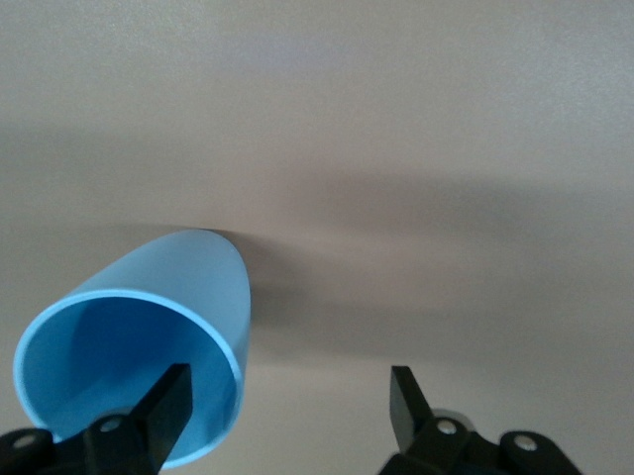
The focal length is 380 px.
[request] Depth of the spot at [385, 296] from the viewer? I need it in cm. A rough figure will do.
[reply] ~24 centimeters
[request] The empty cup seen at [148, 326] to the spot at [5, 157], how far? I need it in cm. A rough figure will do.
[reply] ~12 centimeters
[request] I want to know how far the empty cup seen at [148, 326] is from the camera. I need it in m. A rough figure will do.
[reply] ~0.20 meters
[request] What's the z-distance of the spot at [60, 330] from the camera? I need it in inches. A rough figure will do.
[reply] ~6 inches
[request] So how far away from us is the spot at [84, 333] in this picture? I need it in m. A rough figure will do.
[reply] ~0.16 meters
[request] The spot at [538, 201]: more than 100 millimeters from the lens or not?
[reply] yes
